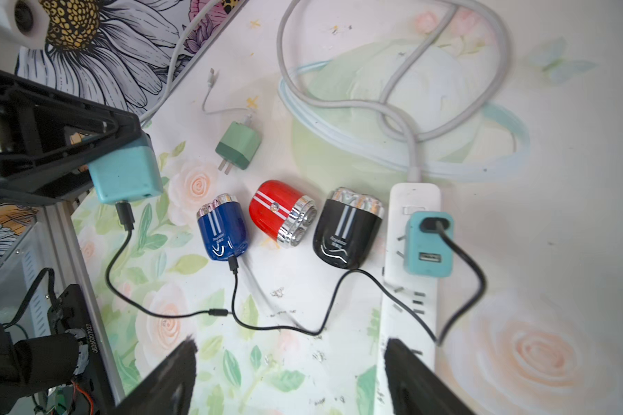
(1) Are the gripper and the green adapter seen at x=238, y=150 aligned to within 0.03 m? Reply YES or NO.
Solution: NO
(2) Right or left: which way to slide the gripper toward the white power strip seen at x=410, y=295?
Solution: right
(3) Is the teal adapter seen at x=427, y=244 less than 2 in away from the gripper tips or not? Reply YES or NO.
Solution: NO
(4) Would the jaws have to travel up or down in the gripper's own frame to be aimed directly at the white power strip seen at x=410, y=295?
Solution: down
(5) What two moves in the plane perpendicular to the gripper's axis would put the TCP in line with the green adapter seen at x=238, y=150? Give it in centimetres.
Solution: left by 6.7, then up by 2.7
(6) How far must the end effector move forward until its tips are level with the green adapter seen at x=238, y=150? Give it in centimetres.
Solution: 23.1
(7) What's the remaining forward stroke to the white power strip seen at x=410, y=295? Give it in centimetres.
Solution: 8.2
